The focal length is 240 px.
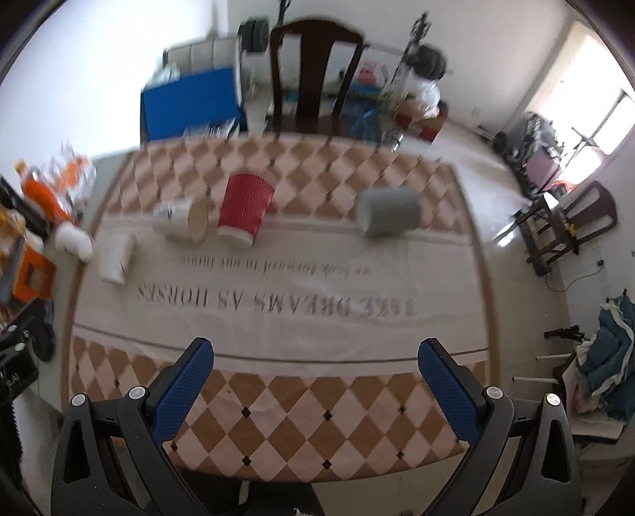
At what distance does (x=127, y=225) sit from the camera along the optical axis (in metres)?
0.399

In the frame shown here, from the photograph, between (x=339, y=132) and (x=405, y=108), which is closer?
(x=339, y=132)

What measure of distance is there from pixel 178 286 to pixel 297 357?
0.760 feet

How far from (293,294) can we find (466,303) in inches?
13.23

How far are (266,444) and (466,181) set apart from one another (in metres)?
2.119

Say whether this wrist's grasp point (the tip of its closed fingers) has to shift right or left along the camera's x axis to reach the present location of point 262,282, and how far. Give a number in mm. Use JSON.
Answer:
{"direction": "left", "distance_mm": 86}

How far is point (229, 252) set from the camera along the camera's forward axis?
403mm

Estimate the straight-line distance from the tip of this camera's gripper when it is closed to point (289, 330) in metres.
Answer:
0.247

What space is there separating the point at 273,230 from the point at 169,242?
7.91 inches

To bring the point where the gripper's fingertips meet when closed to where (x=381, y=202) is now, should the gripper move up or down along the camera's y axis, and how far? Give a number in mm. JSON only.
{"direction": "up", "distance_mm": 146}

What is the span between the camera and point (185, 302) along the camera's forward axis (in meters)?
0.361

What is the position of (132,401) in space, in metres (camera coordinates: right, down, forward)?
(-0.063, 0.046, 0.057)

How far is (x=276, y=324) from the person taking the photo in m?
0.367

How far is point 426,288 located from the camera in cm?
41.8

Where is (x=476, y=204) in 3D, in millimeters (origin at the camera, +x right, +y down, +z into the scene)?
(1239, -504, 1547)

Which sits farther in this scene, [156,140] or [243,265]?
[156,140]

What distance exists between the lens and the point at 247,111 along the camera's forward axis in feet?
5.496

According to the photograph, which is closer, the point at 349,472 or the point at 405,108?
the point at 349,472

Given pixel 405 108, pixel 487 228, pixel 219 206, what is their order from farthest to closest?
pixel 405 108, pixel 487 228, pixel 219 206

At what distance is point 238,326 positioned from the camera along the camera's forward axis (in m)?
0.358

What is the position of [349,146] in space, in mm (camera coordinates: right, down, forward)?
(83, -299, 538)

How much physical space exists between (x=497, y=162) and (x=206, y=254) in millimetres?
2867

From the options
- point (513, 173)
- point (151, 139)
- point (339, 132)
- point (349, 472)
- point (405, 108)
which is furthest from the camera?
point (513, 173)

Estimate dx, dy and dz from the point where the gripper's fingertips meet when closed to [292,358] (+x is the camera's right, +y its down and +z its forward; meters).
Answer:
(-0.036, 0.097, 0.221)

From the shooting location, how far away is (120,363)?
301mm

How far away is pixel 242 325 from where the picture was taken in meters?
0.360

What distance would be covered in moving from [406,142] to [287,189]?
1718 mm
